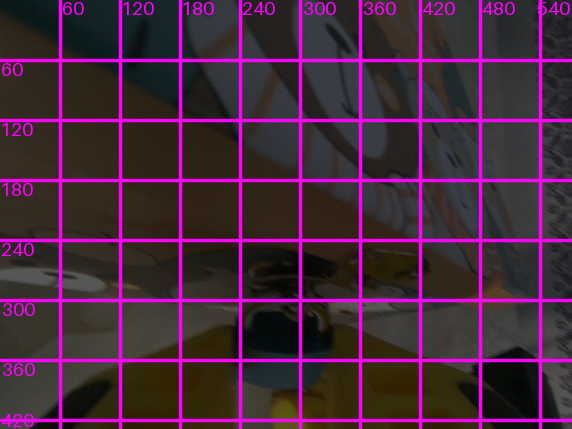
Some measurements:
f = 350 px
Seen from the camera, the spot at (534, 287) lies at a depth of 22 inches.
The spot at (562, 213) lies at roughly 21 inches from the camera.
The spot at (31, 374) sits 4 inches from the camera.
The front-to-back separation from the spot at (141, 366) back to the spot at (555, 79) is 18 inches.
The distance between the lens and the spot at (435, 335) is 12 inches.
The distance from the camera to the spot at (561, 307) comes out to 21 inches.
